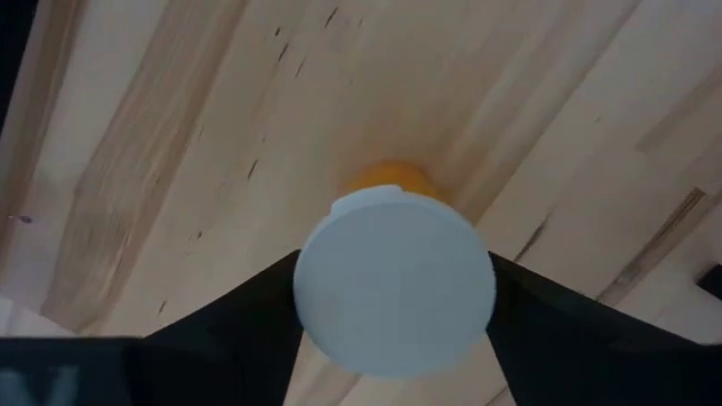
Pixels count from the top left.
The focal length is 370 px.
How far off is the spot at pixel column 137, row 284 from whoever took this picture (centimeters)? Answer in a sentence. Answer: The spot at pixel column 137, row 284 is at a depth of 16.2 centimeters.
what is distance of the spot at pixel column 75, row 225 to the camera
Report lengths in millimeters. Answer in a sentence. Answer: Looking through the camera, the spot at pixel column 75, row 225 is about 156 millimeters away.
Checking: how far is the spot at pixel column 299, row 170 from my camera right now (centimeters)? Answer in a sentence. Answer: Seen from the camera, the spot at pixel column 299, row 170 lies at a depth of 14.2 centimeters.
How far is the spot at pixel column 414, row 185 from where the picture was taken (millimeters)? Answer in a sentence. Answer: From the lens, the spot at pixel column 414, row 185 is about 122 millimeters away.
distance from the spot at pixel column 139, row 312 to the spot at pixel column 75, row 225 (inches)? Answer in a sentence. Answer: The estimated distance from the spot at pixel column 75, row 225 to the spot at pixel column 139, row 312 is 1.8 inches.
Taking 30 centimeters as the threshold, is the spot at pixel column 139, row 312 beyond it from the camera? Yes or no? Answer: No.
